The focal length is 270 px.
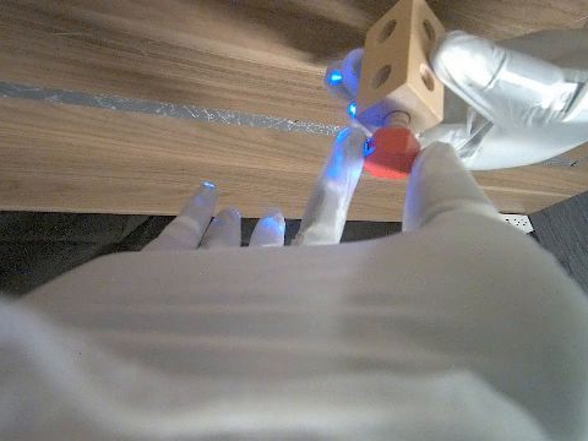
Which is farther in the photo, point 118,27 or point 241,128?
point 241,128

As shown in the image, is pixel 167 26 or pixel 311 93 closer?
pixel 167 26

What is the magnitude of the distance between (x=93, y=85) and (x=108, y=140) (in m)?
0.078

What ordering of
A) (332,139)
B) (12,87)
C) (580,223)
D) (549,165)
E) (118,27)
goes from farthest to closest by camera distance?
1. (580,223)
2. (549,165)
3. (332,139)
4. (12,87)
5. (118,27)

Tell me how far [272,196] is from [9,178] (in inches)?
15.34

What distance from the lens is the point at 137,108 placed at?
0.963 ft

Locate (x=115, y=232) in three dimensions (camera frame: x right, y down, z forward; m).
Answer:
(-0.325, 0.020, 0.471)

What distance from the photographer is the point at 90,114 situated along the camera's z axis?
0.288m

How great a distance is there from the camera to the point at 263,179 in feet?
1.508

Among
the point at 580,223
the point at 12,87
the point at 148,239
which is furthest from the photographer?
the point at 580,223

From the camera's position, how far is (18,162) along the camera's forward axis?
328 millimetres

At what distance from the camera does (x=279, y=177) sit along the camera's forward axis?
1.512 ft

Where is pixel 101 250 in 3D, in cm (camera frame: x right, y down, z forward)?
(-34.1, 4.9, 45.4)

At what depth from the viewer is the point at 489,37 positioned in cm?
29.8

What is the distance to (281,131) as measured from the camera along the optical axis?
36.6 centimetres

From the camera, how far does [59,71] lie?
0.242m

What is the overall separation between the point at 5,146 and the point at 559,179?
993 millimetres

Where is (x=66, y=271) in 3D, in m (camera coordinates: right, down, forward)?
(-0.380, 0.079, 0.424)

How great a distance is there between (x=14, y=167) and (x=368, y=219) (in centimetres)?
67.5

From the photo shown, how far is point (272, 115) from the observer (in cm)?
34.0

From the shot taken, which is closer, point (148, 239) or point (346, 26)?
point (346, 26)

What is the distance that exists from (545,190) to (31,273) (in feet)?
3.527

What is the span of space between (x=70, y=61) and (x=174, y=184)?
20.6 cm
